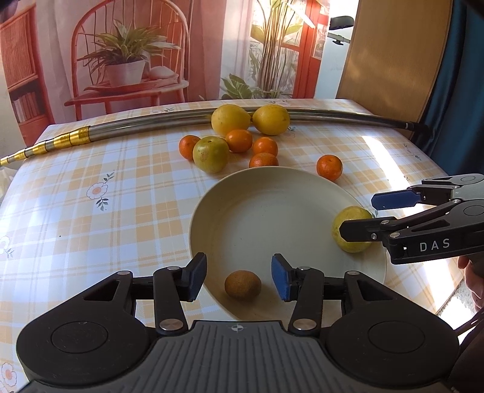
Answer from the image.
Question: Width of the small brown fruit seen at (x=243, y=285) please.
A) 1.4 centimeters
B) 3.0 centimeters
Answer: B

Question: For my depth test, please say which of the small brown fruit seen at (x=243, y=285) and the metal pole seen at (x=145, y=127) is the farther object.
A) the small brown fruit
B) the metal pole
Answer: B

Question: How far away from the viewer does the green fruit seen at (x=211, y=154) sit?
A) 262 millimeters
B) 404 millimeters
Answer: A

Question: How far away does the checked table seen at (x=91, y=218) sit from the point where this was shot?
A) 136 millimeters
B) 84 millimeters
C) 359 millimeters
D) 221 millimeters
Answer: D

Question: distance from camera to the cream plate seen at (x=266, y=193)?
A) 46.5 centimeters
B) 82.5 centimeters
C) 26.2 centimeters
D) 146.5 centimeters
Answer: C

